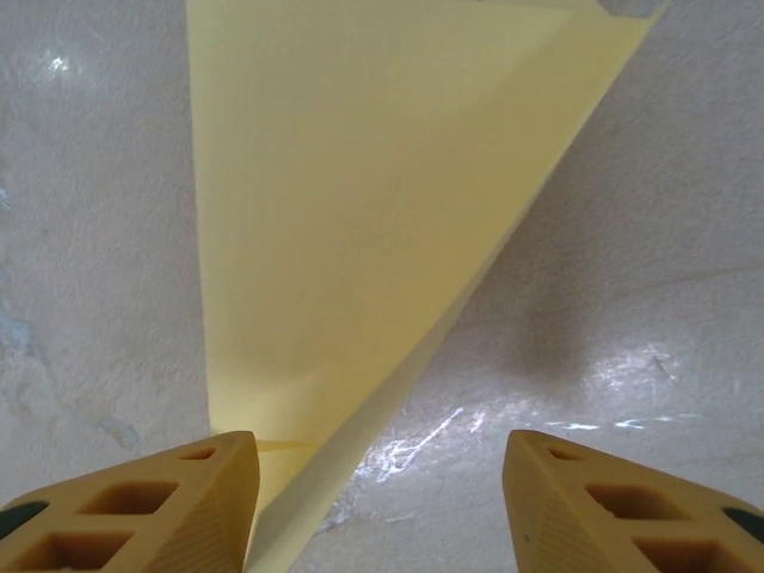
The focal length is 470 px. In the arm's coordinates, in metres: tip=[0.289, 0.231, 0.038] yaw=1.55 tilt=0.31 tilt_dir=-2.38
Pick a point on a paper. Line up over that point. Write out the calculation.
Paper: pixel (377, 140)
Spot straight below the gripper: (406, 393)
Error right in the picture ≈ -0.007 m
Error up in the picture ≈ 0.061 m
Picture right, in the arm's axes = (cos(yaw), sin(yaw)) = (cos(1.55), sin(1.55)) = (0.021, 1.000)
Picture up, in the arm's axes = (-sin(yaw), cos(yaw)) = (-1.000, 0.021)
Move = error right × picture right + error up × picture up = -0.007 × (0.021, 1.000) + 0.061 × (-1.000, 0.021) = (-0.061, -0.006) m
New position = tip + move = (0.289, 0.231) + (-0.061, -0.006) = (0.228, 0.225) m
Length of the move = √((-0.061)² + (-0.006)²) = 0.061 m
Already lined up (within 0.02 m)? 0.061 ≥ 0.02, so no
